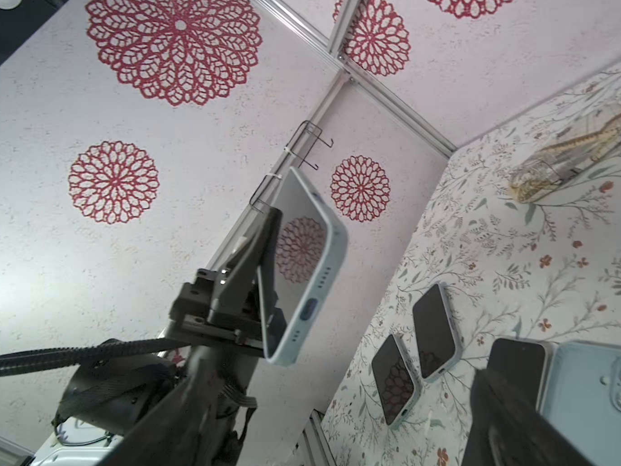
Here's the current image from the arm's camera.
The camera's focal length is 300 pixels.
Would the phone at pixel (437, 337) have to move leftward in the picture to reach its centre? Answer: yes
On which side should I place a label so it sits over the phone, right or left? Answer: right
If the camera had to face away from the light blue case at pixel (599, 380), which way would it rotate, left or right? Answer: left
